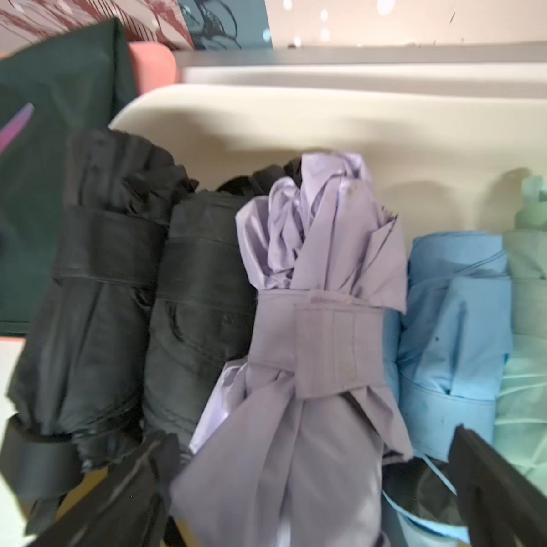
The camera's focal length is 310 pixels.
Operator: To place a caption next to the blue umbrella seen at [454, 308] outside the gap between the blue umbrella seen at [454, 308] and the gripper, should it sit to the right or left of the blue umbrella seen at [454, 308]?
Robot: right
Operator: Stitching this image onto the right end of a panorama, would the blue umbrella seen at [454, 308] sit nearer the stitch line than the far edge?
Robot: no
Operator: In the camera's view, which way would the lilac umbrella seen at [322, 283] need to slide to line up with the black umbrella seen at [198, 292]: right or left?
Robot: left
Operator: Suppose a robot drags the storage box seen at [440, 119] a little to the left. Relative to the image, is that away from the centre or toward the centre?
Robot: toward the centre
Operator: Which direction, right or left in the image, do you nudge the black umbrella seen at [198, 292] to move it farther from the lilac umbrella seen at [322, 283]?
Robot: left
